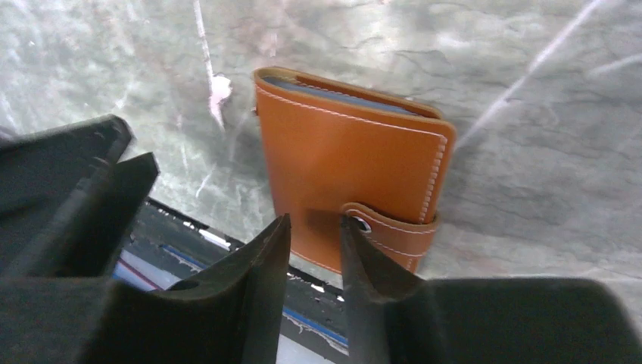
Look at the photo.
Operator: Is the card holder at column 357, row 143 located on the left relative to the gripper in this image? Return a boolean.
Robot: False
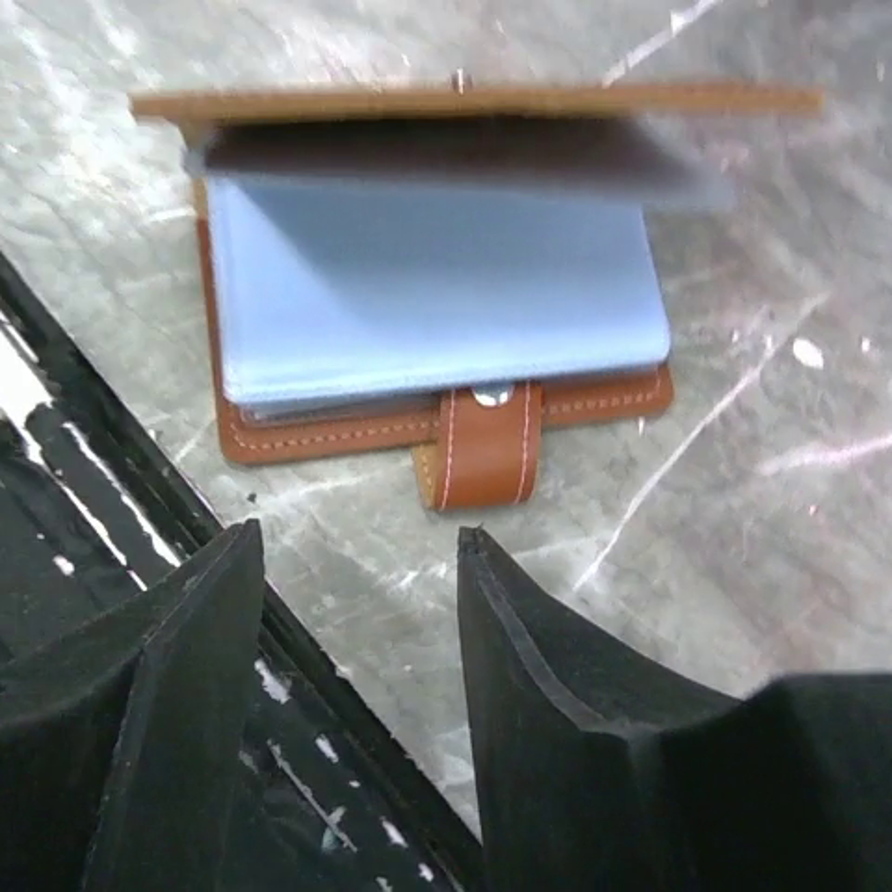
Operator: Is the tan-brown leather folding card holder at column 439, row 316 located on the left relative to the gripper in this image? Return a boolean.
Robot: False
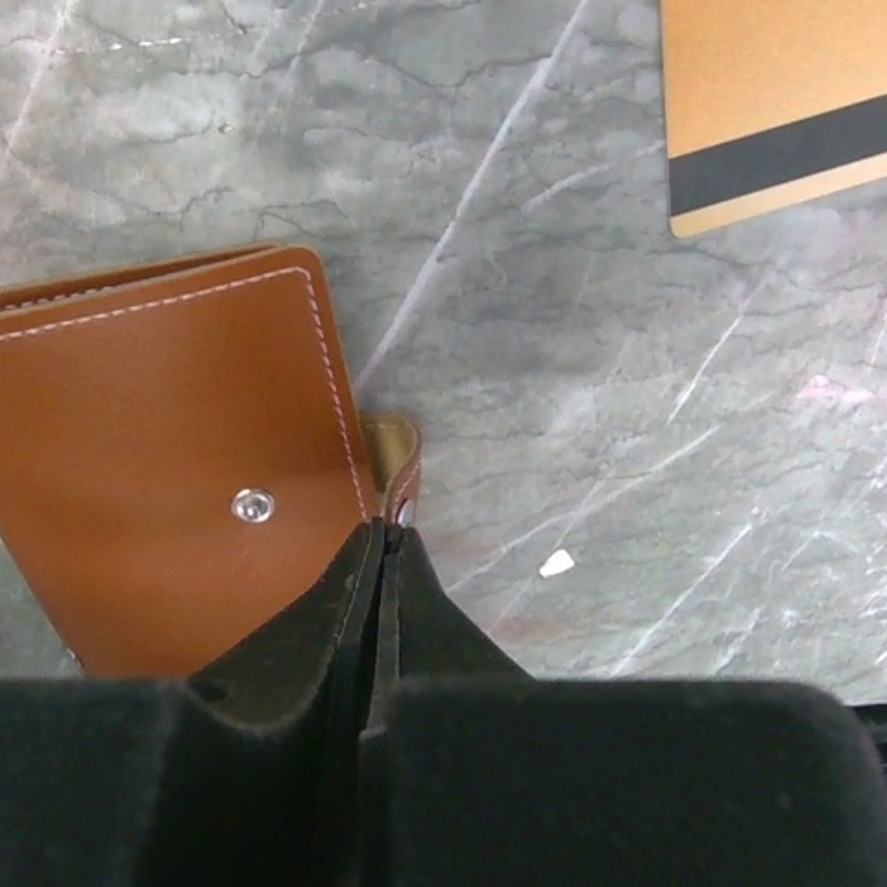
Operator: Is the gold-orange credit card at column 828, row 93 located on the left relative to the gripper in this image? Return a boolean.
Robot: False
